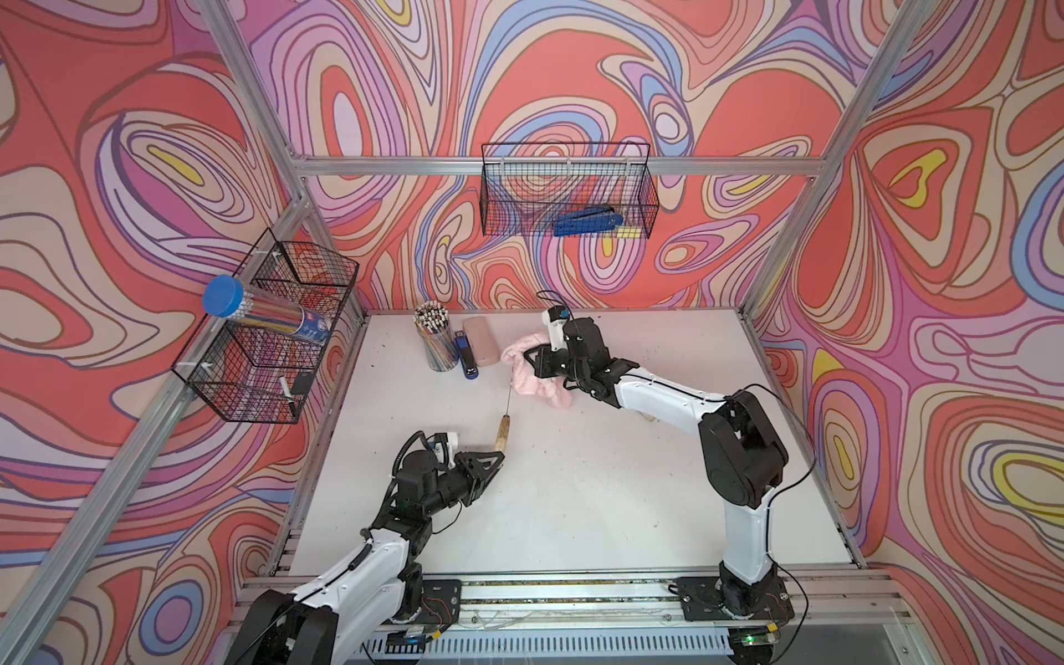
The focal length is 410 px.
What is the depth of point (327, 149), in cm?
89.4
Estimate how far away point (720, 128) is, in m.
0.872
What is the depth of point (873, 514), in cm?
81.4
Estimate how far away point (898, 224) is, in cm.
74.4
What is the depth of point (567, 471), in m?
0.914
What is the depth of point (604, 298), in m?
1.240
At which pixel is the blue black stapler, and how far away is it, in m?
(465, 352), 1.082 m
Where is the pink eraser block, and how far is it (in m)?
(485, 353), 1.102 m
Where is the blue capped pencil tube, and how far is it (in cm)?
(225, 296), 63.4 cm
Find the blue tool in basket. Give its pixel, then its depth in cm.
(605, 219), 87.4 cm
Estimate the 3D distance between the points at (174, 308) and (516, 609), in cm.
76.3
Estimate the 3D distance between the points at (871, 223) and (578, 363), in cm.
65.2
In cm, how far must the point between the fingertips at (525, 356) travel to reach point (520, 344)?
3.4
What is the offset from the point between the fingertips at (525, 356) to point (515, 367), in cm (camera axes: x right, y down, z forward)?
-2.2, 2.4, -1.3
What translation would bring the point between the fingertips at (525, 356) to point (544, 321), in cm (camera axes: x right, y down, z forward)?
4.1, -7.4, -6.8
